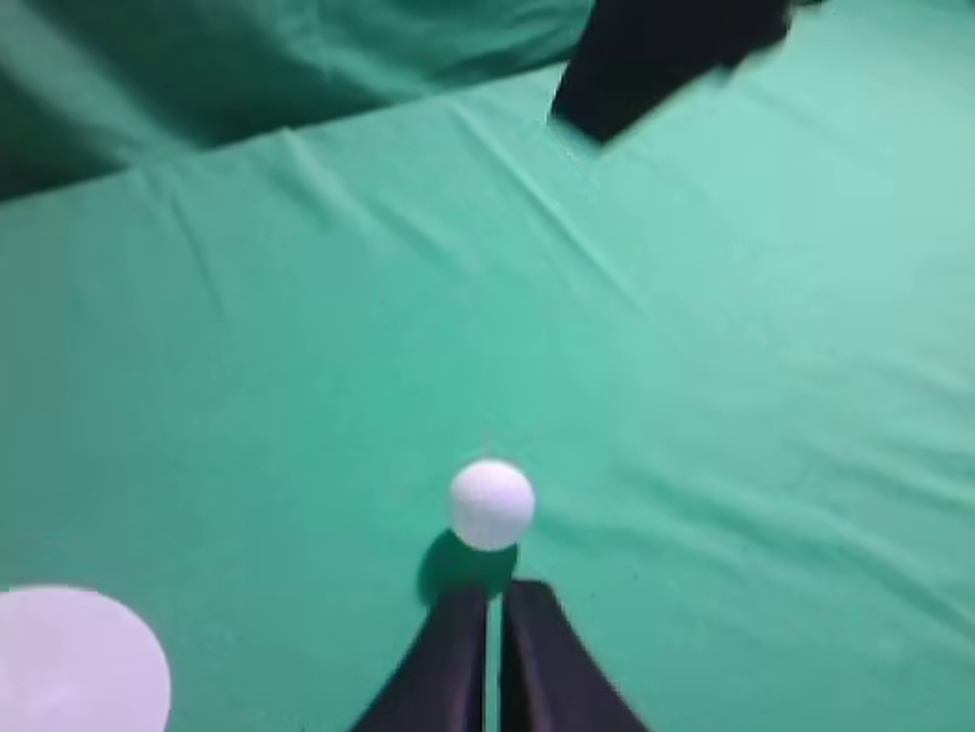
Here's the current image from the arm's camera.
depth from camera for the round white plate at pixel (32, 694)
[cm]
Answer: 37.1
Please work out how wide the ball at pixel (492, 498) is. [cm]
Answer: 3.7
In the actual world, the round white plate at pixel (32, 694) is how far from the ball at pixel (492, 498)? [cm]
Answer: 20.3
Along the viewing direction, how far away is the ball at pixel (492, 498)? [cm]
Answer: 39.4
